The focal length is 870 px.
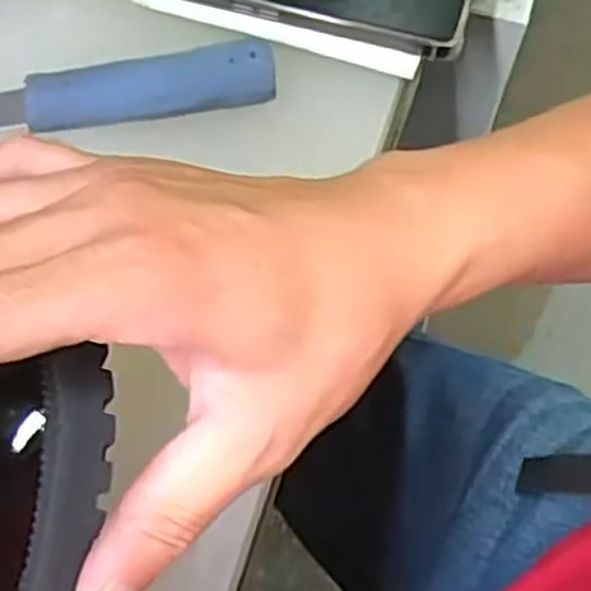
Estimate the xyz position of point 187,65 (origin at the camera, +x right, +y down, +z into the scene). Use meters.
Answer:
(-0.050, -0.106, 0.398)

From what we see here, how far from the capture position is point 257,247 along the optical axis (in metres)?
0.228

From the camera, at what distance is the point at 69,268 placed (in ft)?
0.693

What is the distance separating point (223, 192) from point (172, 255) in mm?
35

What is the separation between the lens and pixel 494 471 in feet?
1.660

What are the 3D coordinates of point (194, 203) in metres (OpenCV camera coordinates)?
(-0.027, -0.025, 0.231)

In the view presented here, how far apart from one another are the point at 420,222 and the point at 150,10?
25.0cm

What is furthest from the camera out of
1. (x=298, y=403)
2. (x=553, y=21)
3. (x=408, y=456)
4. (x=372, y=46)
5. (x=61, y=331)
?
(x=553, y=21)

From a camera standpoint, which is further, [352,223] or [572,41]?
[572,41]

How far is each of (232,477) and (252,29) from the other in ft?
0.878

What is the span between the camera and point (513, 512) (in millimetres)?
492

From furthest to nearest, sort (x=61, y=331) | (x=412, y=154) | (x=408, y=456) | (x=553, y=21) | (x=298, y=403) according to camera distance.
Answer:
(x=553, y=21)
(x=408, y=456)
(x=412, y=154)
(x=298, y=403)
(x=61, y=331)

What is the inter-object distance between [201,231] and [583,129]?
0.147m

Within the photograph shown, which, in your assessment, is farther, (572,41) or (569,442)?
(572,41)

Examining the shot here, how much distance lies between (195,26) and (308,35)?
0.195ft

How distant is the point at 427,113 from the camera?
583 millimetres

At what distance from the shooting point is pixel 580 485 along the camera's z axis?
0.466 metres

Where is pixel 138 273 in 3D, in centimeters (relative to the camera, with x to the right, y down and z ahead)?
(-3.8, -0.5, 21.1)

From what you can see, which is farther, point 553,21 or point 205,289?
point 553,21

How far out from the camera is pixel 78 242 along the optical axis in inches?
8.65

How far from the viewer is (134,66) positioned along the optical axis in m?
0.402

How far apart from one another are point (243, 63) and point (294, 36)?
46 millimetres

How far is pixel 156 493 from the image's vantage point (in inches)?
9.19
